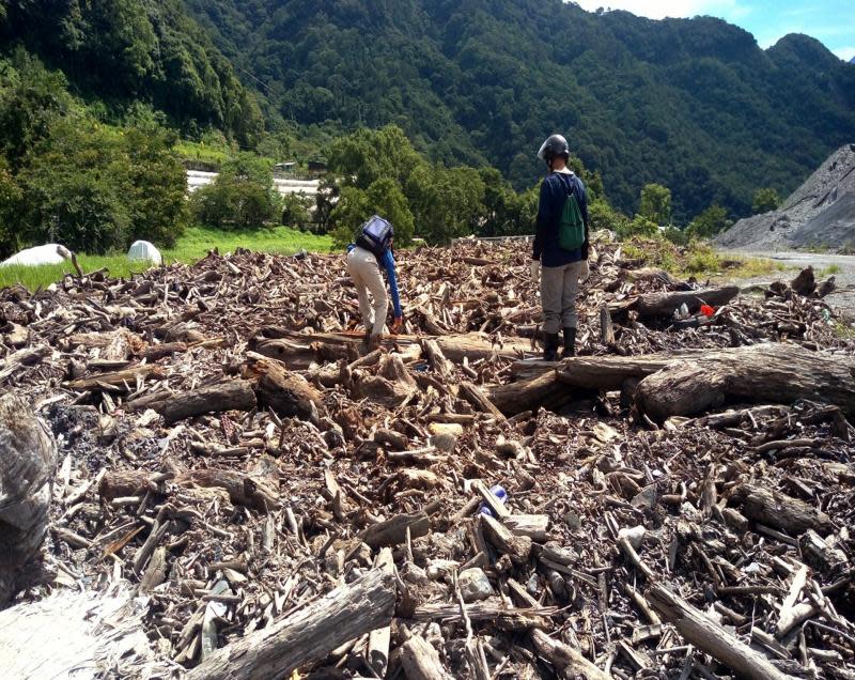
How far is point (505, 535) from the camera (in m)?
3.50
